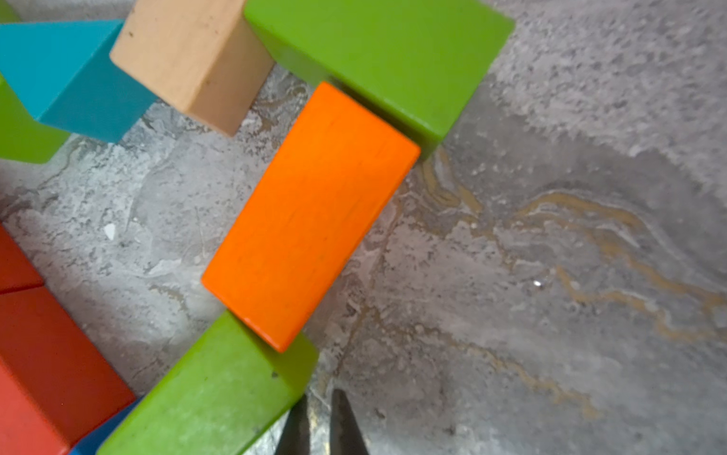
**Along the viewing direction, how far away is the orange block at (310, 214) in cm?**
8.0 centimetres.

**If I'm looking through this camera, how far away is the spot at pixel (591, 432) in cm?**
10.6 centimetres.

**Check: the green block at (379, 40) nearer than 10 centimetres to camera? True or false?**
True.

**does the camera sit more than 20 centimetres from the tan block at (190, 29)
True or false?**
False.

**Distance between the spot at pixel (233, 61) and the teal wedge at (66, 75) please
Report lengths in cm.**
5.0 centimetres.

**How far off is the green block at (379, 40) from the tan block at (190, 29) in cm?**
5.1 centimetres.

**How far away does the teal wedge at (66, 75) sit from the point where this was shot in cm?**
8.4 centimetres.

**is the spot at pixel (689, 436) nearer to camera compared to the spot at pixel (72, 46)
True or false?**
False.

